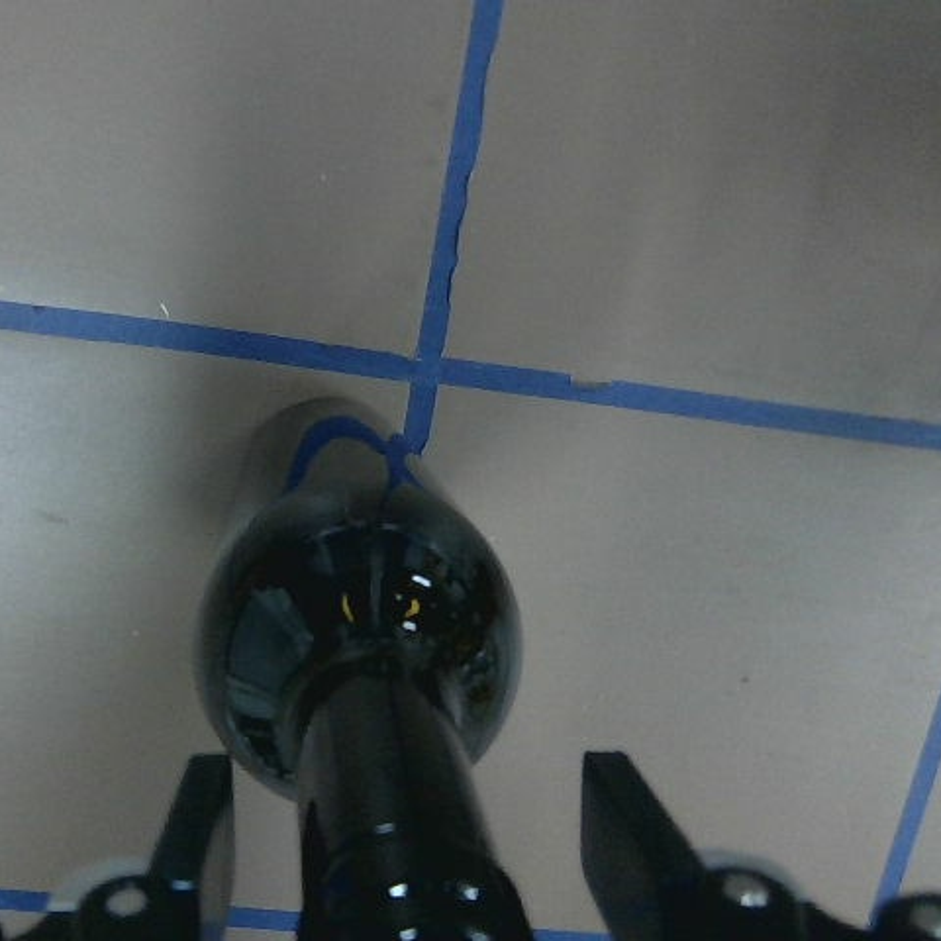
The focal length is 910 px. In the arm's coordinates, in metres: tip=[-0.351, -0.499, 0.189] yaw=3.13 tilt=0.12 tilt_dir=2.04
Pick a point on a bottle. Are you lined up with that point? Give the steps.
Bottle: at (361, 642)
Going straight down, the gripper lands at: (338, 516)
Offset right in the image ≈ -0.006 m (measured in the arm's xy plane; from this camera angle, the point appears right of the landing spot)
Offset up in the image ≈ 0.025 m (measured in the arm's xy plane; from this camera angle, the point appears below the landing spot)
Image right, in the arm's axes = (cos(yaw), sin(yaw)) = (cos(3.13), sin(3.13)) = (-1.000, 0.012)
Image up, in the arm's axes = (-sin(yaw), cos(yaw)) = (-0.012, -1.000)
Move = offset right × image right + offset up × image up = -0.006 × (-1.000, 0.012) + 0.025 × (-0.012, -1.000) = (0.006, -0.025) m
Target = tip + move = (-0.351, -0.499) + (0.006, -0.025) = (-0.345, -0.524) m
Distance to move = √(0.006² + (-0.025)²) = 0.026 m
Lined up (within 0.02 m)? 0.026 ≥ 0.02, so no
